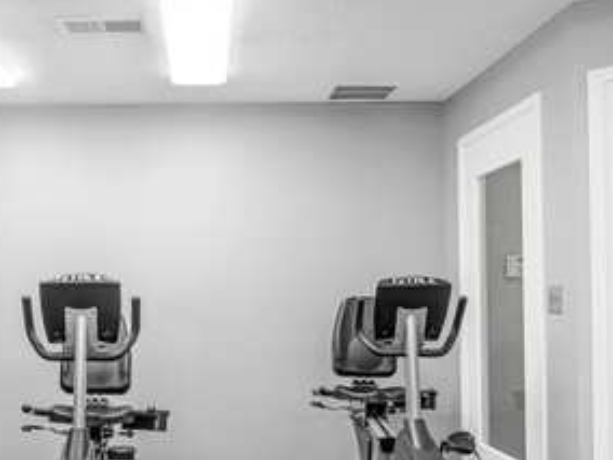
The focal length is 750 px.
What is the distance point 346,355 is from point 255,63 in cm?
176

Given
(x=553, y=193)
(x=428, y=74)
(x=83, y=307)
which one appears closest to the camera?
(x=83, y=307)

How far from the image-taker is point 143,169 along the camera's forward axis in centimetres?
502

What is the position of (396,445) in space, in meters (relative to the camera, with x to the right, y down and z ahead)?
(0.44, 1.09, 3.85)

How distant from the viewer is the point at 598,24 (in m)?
3.74

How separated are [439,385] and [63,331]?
2.85 metres

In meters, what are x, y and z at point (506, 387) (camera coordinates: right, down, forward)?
(1.13, 0.92, 4.59)

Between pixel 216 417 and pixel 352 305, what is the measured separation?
1.26 metres

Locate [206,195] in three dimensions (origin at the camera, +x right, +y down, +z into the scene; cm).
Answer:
(-69, -23, 508)

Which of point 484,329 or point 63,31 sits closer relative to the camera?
point 63,31

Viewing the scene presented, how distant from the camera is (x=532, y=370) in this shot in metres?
4.07

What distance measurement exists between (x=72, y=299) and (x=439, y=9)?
215 cm

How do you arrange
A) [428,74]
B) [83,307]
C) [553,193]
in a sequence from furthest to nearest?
[428,74], [553,193], [83,307]

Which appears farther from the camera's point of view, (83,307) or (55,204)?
(55,204)

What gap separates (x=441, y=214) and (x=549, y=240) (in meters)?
1.41

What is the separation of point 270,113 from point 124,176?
3.54 feet

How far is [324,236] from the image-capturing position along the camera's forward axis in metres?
5.19

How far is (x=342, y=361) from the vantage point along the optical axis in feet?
14.8

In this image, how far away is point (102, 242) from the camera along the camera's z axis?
494 cm

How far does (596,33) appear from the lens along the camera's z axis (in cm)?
374

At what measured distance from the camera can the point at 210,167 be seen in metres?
5.10

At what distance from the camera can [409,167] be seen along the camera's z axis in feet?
17.5

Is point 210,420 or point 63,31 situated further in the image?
point 210,420
